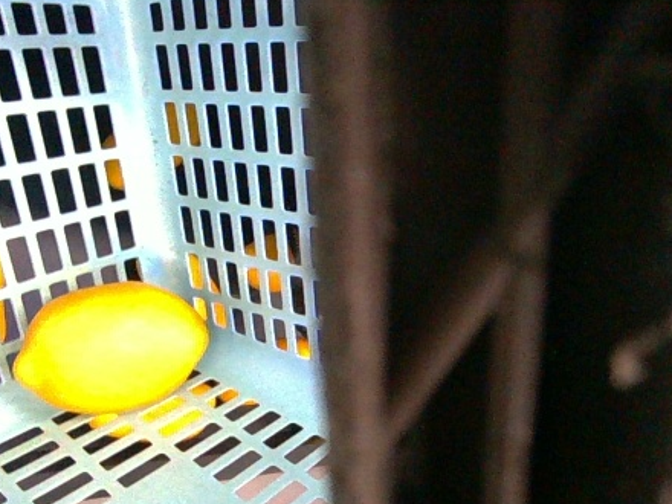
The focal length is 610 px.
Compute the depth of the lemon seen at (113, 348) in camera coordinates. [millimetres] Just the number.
308
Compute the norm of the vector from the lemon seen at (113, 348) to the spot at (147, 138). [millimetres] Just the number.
117
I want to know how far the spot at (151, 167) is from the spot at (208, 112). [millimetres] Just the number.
57
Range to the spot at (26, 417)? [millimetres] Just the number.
323
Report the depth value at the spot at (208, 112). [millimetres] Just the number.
318
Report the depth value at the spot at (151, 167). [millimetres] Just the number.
353
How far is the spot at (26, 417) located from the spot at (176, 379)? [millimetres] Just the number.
77
